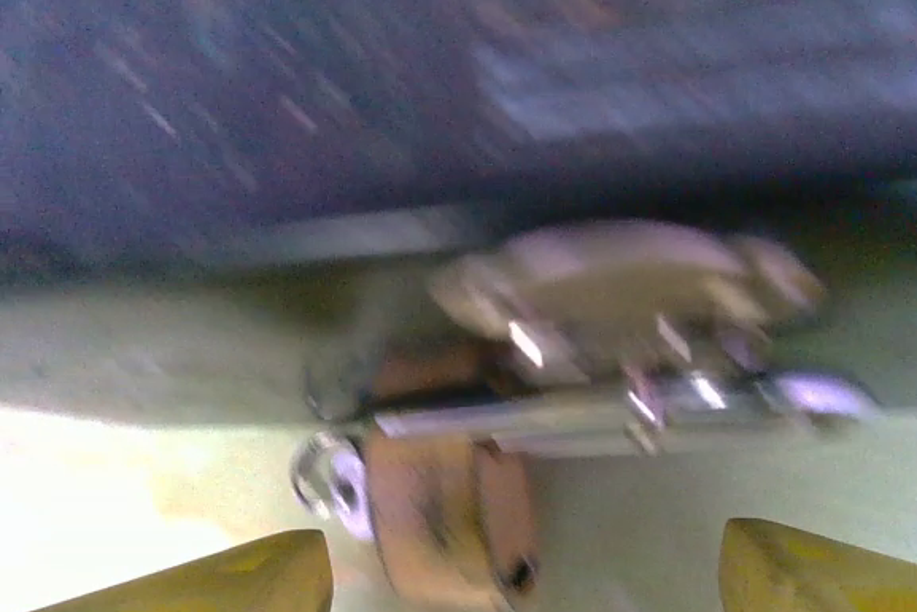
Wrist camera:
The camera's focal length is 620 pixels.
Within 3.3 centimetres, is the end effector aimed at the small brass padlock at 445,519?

yes

